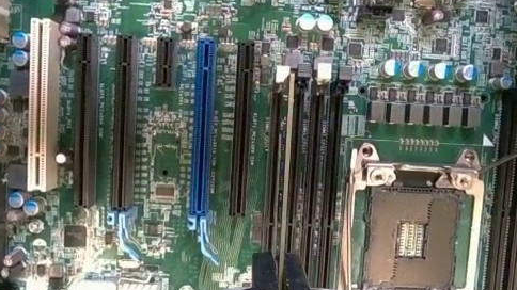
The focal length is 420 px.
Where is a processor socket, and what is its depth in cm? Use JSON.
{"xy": [412, 234], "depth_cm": 22.7}
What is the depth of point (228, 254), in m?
0.23
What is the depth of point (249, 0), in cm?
21.7
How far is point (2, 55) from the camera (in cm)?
21.5
